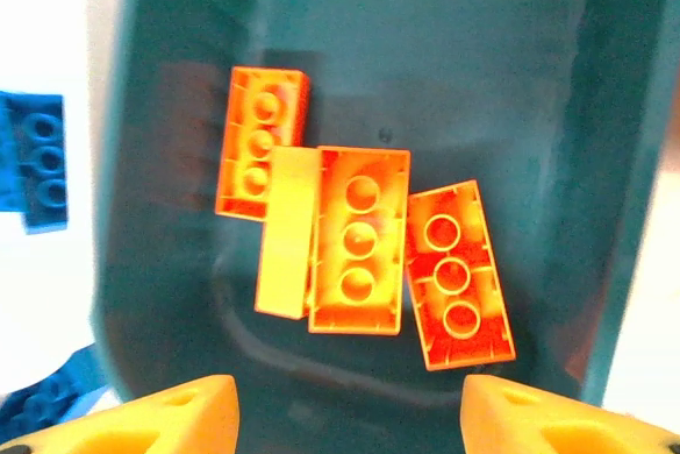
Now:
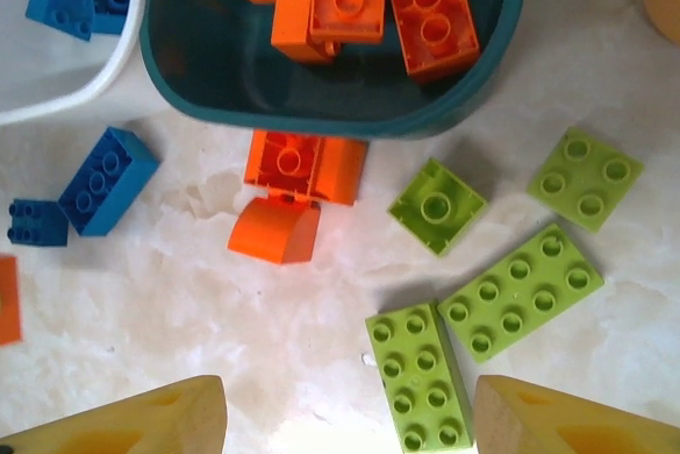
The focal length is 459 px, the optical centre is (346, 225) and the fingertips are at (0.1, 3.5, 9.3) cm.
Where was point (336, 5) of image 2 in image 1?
[341, 291]
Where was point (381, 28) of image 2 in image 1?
[398, 321]
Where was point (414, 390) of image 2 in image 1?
out of view
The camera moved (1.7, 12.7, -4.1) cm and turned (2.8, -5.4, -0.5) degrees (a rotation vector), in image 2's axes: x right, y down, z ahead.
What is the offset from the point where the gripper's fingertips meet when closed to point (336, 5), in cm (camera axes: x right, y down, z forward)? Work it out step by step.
Same point in image 1: (341, 291)
Lens distortion: small
Without the rotation = (341, 291) rotated by (-2.8, 5.4, 0.5) degrees = (384, 314)
Shift in y = 314 - 5 = 309 px
Pixels from centre = 314 - 225 = 89 px
Depth = (focal length · move down - pixels from centre · move ahead) / shift = (459 · 12.7 - 89 · (-4.1)) / 309 = (5829.3 - (-364.9)) / 309 = 6194.2 / 309 = 20.0 cm
Right of the camera = (x - centre x) · depth / focal length = (336 - 346) · 20.0 / 459 = -0.4 cm
Down from the camera = (y - centre y) · depth / focal length = (5 - 225) · 20.0 / 459 = -9.6 cm
Offset = (right, down, depth) - fingertips = (-0.4, -9.6, 20.0) - (0.1, 3.5, 9.3) = (-0.5, -13.1, 10.7) cm
Between the fingers? no
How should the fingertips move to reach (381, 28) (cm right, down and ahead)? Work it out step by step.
Same point in image 1: (398, 321)
Lens distortion: small
Without the rotation = (398, 321) rotated by (-2.8, 5.4, 0.5) degrees = (442, 347)
Shift in y = 347 - 28 = 319 px
Pixels from centre = 347 - 225 = 122 px
Depth = (focal length · move down - pixels from centre · move ahead) / shift = (459 · 12.7 - 122 · (-4.1)) / 319 = (5829.3 - (-500.2)) / 319 = 6329.5 / 319 = 19.8 cm
Right of the camera = (x - centre x) · depth / focal length = (381 - 346) · 19.8 / 459 = 1.5 cm
Down from the camera = (y - centre y) · depth / focal length = (28 - 225) · 19.8 / 459 = -8.5 cm
Offset = (right, down, depth) - fingertips = (1.5, -8.5, 19.8) - (0.1, 3.5, 9.3) = (1.4, -12.0, 10.5) cm
Between the fingers? no
